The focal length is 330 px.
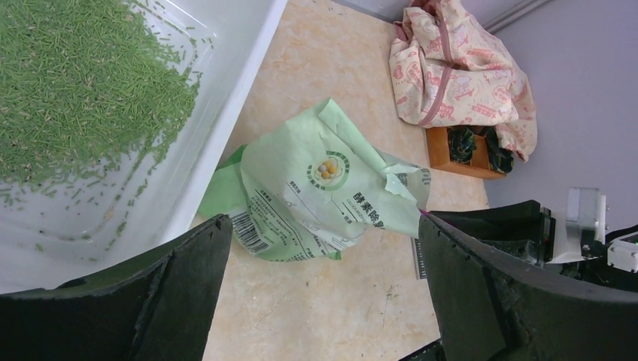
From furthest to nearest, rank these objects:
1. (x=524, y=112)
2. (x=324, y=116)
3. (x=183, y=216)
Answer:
(x=524, y=112) > (x=324, y=116) > (x=183, y=216)

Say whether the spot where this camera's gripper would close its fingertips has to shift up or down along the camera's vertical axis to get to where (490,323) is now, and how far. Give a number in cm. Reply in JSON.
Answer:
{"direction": "down", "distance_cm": 1.8}

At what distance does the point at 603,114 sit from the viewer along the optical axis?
73.0cm

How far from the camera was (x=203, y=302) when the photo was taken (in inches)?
4.56

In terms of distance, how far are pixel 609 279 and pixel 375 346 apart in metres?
0.347

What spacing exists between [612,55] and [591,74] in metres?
0.048

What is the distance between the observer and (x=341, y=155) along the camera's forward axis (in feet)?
1.075

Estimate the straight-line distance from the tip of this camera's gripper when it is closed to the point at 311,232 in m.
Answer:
0.229

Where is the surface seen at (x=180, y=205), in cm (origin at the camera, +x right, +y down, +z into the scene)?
(-12.2, 2.1, 27.4)

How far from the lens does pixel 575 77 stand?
76.8cm

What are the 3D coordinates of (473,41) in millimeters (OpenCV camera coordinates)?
(324, -302, 701)

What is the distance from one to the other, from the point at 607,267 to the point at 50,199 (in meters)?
0.570

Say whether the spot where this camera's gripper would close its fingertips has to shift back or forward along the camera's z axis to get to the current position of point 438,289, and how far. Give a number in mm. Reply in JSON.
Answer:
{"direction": "back", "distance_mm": 26}

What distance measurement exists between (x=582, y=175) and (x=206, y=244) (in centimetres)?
92.0

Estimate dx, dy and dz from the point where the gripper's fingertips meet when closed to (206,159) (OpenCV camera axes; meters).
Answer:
(-0.107, -0.038, 0.145)

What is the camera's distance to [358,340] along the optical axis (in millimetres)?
524

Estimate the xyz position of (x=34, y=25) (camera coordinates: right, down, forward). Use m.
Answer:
(-0.319, -0.171, 0.355)

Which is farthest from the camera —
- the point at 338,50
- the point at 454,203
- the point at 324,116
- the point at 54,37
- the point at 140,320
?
the point at 454,203

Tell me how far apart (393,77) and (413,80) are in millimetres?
49

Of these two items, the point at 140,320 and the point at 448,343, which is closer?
the point at 140,320

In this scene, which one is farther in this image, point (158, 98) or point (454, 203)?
point (454, 203)

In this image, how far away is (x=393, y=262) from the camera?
1.990ft

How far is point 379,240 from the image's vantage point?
23.59 inches

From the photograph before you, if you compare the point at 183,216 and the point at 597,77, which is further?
the point at 597,77

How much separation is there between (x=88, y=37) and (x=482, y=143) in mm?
808

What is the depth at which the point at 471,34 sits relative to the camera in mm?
698

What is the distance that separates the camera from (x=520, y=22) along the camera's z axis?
85.6cm
